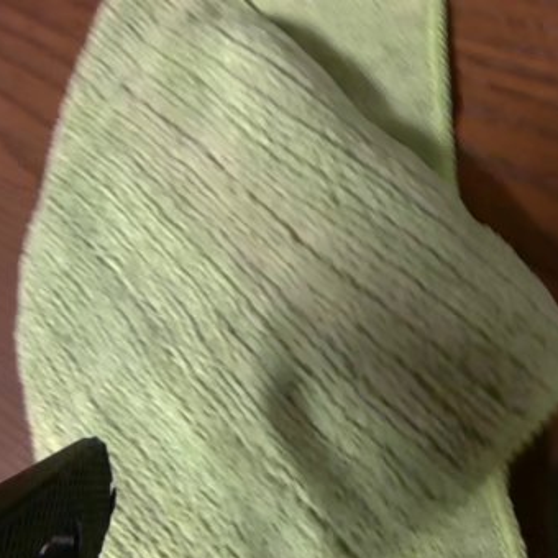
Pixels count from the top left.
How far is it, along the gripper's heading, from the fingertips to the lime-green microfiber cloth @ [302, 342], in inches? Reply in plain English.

To be level with the lime-green microfiber cloth, the gripper must still advance 1.4 inches.

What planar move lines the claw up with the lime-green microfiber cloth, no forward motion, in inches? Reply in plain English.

Aiming the tool tip at the lime-green microfiber cloth without moving forward requires 0.2 inches left and 0.4 inches up.

